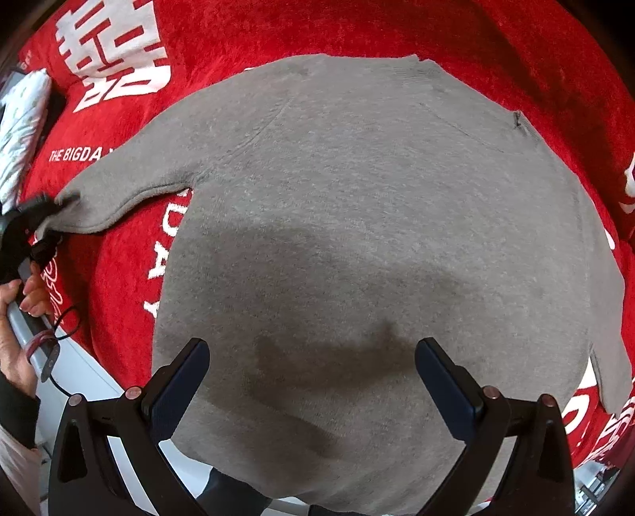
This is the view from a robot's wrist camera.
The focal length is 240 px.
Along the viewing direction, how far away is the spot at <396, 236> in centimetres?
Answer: 15.6 cm
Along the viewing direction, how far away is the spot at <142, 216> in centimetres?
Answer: 18.9 cm
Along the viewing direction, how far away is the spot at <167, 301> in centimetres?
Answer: 16.2 cm
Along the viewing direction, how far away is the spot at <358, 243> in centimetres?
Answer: 15.6 cm
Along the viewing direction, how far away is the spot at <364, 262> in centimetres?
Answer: 15.4 cm
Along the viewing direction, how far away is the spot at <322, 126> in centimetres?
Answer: 17.0 cm
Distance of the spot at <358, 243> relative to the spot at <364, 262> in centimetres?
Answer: 1.3 cm
